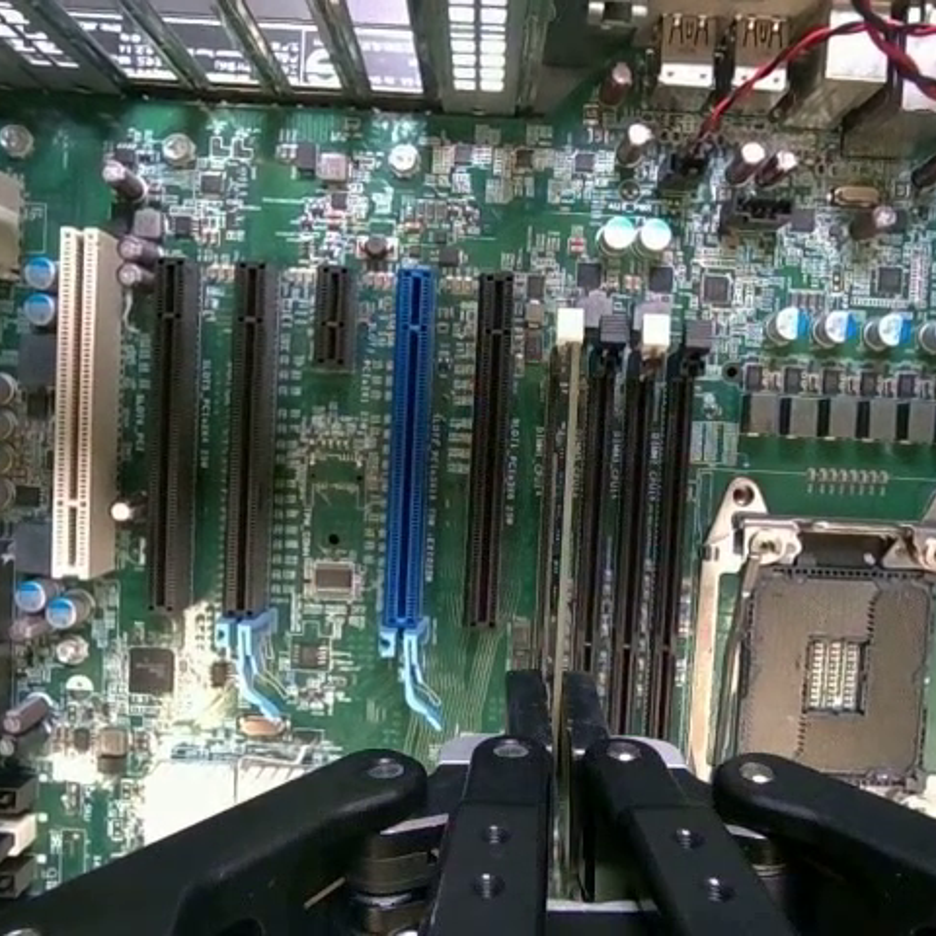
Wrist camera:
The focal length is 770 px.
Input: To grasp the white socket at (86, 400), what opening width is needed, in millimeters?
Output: 15 mm
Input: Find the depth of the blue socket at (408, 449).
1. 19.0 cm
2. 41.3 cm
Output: 1.
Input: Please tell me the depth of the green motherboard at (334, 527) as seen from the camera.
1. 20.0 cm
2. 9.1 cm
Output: 1.
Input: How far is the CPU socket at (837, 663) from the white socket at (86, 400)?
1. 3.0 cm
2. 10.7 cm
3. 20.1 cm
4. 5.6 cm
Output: 3.
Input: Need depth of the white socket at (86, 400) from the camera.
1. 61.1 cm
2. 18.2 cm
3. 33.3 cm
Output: 2.
